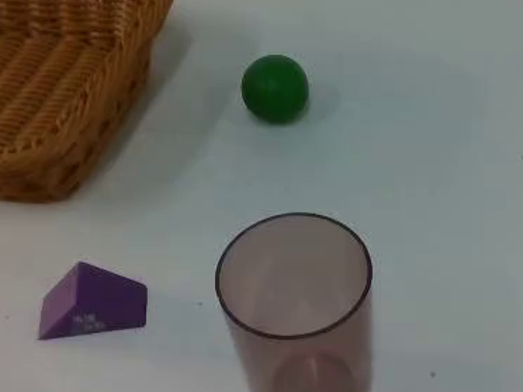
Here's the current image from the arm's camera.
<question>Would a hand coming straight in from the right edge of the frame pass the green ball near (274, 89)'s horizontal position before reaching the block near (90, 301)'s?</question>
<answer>yes</answer>
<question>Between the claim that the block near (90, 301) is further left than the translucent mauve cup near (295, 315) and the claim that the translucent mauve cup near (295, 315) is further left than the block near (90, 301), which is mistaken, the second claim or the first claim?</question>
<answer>the second claim</answer>
